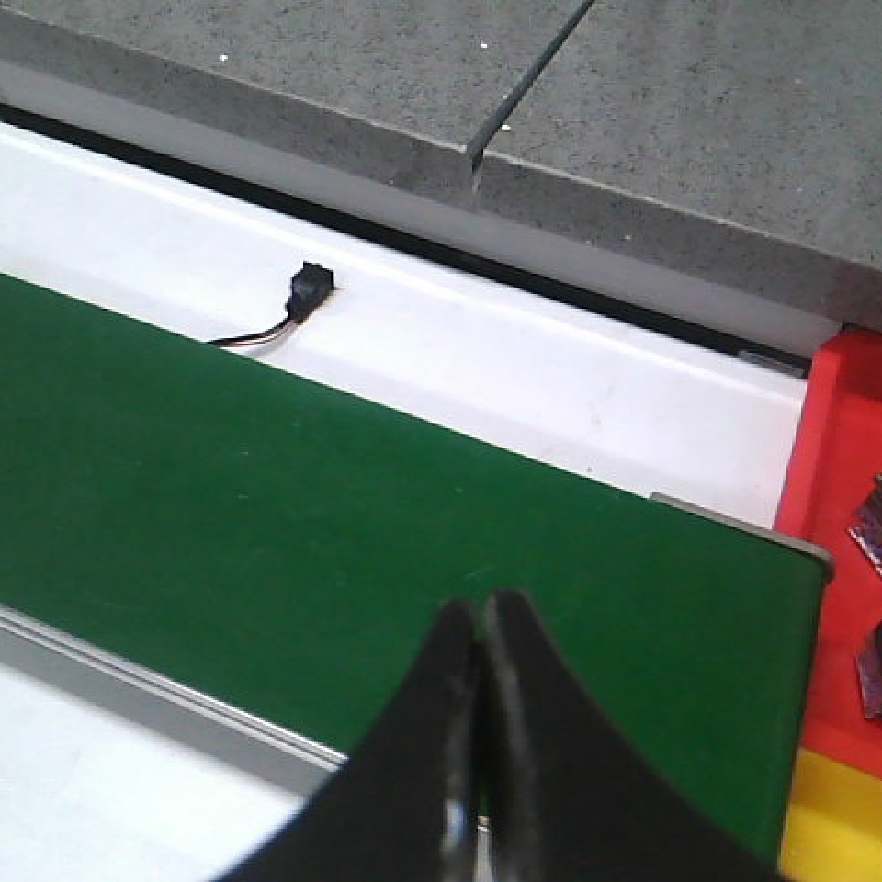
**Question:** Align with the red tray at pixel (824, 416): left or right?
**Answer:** The answer is right.

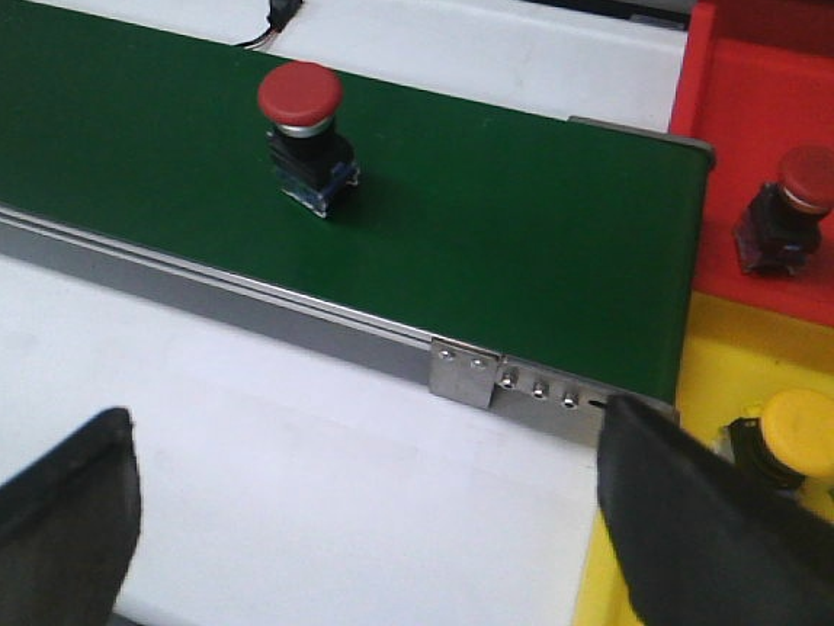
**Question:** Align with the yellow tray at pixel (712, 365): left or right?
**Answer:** The answer is right.

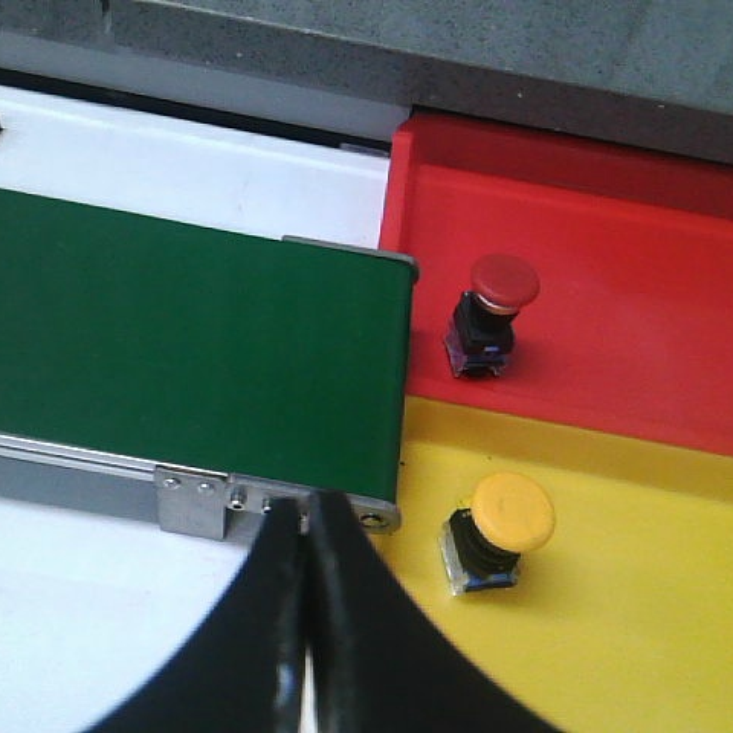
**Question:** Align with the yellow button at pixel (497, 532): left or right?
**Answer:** The answer is right.

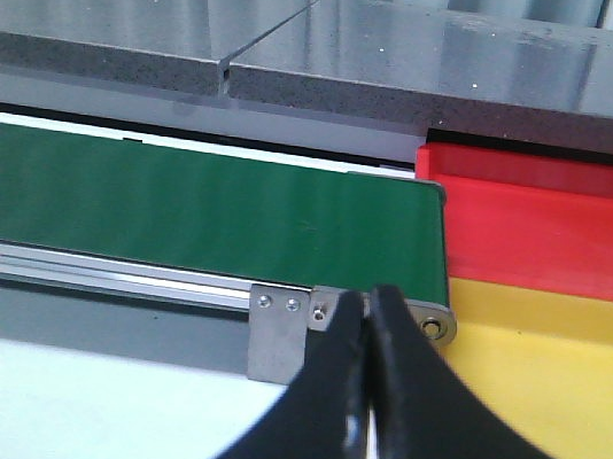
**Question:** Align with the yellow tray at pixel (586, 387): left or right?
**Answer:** The answer is right.

